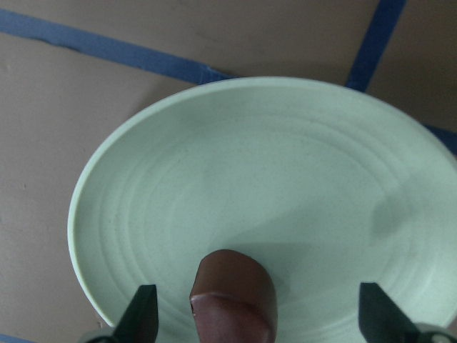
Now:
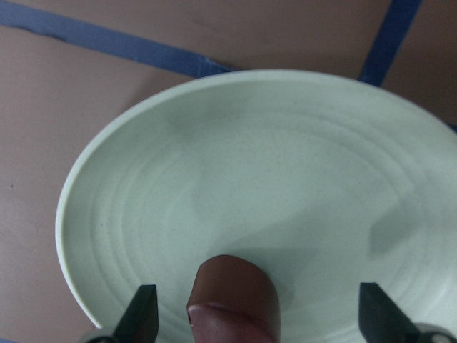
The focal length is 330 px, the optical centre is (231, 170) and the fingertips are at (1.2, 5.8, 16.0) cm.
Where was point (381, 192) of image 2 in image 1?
[369, 189]
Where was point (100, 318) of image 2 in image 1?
[107, 311]
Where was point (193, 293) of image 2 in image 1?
[195, 284]
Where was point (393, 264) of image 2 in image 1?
[382, 257]
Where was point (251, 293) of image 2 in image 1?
[249, 284]
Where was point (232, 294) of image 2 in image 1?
[232, 284]
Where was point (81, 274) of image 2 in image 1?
[90, 269]
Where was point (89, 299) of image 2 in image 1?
[97, 293]
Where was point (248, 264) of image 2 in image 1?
[247, 257]
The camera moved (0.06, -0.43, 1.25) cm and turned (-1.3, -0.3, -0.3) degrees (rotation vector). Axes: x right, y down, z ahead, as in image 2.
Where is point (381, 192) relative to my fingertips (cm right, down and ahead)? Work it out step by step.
Match in image 1: (369, 189)
Lens distortion: small
Without the rotation = (369, 189) rotated by (1.3, 0.3, 0.3) degrees = (371, 182)
Shift in x = 371 − 381 = -10 px
Pixels from centre = 371 − 231 = 140 px
Depth = (focal length × move right − pixels from centre × move ahead) / shift = (330 × 0.06 − 140 × 1.25) / (-10) = (19.8 − 175) / (-10) = -155.2 / (-10) = 15.5 cm
Right of the camera = (x − centre x) × depth / focal length = (381 − 231) × 15.5 / 330 = 7.0 cm
Down from the camera = (y − centre y) × depth / focal length = (192 − 170) × 15.5 / 330 = 1.0 cm
From the fingertips = (right, down, depth) − fingertips = (7.0, 1.0, 15.5) − (1.2, 5.8, 16.0) = (5.8, -4.8, -0.5) cm
Between the fingers? no
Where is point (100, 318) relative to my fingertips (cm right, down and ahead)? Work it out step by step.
Match in image 1: (107, 311)
Lens distortion: small
Without the rotation = (107, 311) rotated by (1.3, 0.3, 0.3) degrees = (109, 301)
Shift in y = 301 − 318 = -17 px
Pixels from centre = 301 − 170 = 131 px
Depth = (focal length × move down − pixels from centre × move ahead) / shift = (330 × (-0.43) − 131 × 1.25) / (-17) = (-141.9 − 163.75) / (-17) = -305.65 / (-17) = 18.0 cm
Right of the camera = (x − centre x) × depth / focal length = (100 − 231) × 18.0 / 330 = -7.1 cm
Down from the camera = (y − centre y) × depth / focal length = (318 − 170) × 18.0 / 330 = 8.1 cm
From the fingertips = (right, down, depth) − fingertips = (-7.1, 8.1, 18.0) − (1.2, 5.8, 16.0) = (-8.3, 2.3, 2.0) cm
Between the fingers? no
